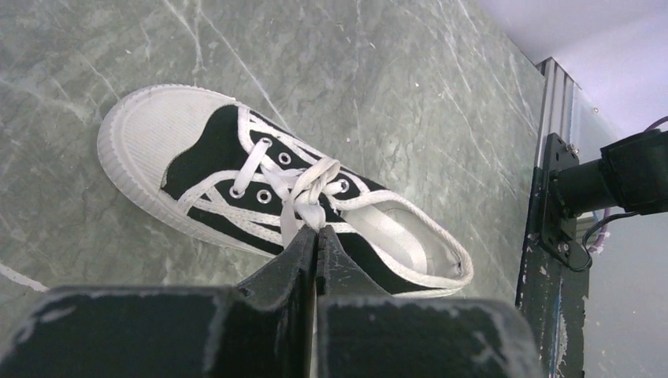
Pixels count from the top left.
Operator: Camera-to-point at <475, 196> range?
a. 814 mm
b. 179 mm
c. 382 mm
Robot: c
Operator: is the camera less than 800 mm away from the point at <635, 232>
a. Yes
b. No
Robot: a
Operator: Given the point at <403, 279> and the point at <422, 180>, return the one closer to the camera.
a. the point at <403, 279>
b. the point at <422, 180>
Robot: a
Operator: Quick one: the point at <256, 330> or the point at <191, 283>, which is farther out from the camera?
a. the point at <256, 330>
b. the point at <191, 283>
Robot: b
